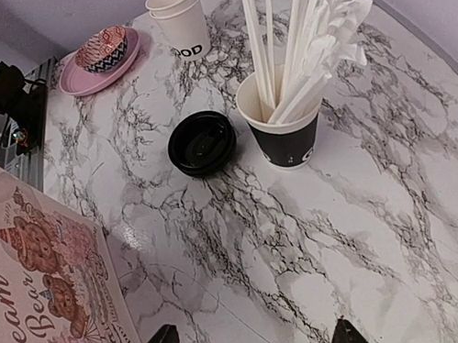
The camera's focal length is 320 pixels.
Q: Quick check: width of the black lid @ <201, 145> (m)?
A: 0.090 m
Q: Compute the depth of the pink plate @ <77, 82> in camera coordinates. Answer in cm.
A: 58.0 cm
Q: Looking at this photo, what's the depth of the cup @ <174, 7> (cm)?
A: 42.2 cm
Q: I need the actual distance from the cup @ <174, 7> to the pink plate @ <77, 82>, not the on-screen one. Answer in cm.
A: 30.3 cm
